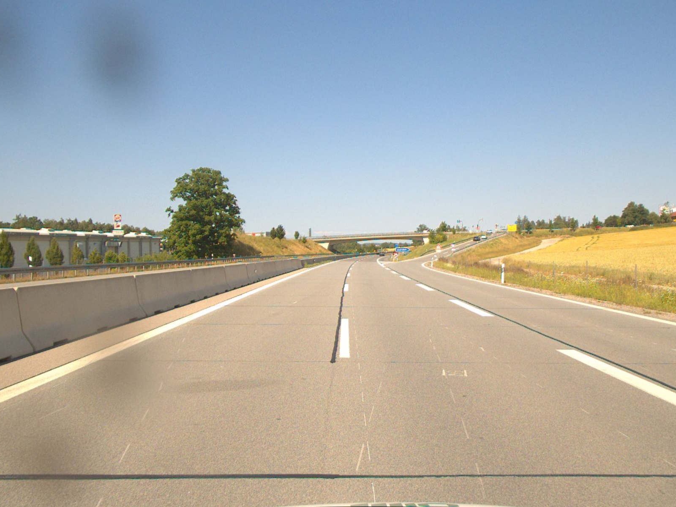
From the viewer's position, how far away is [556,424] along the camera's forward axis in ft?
20.1

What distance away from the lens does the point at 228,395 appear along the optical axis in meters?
7.37

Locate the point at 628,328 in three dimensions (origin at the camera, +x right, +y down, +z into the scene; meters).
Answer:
(6.09, 1.51, 14.06)

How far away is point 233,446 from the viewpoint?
5596 millimetres

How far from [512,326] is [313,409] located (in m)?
8.59

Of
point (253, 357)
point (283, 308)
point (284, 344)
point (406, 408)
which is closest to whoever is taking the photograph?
point (406, 408)

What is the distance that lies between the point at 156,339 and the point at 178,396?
5.04 meters

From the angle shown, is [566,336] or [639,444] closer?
[639,444]

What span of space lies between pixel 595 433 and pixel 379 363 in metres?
4.01

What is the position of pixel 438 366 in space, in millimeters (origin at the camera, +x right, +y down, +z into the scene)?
(1372, 1466, 9236)

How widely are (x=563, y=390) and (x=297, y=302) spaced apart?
13665 mm

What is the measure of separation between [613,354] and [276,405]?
6.07 m

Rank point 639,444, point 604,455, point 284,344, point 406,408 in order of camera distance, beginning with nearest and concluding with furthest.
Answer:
1. point 604,455
2. point 639,444
3. point 406,408
4. point 284,344

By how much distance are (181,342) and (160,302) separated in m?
6.97

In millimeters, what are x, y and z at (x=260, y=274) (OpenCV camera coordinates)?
(-4416, 1158, 39089)

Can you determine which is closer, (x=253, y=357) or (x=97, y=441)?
(x=97, y=441)

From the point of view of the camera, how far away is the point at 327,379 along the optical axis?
27.4ft

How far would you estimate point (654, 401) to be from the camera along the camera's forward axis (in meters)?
7.07

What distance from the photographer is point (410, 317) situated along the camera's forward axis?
16.3 meters

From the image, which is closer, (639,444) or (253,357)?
(639,444)

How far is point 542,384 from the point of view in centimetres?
798

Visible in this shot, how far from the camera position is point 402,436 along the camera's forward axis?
18.9 feet

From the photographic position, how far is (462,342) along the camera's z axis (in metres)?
11.8
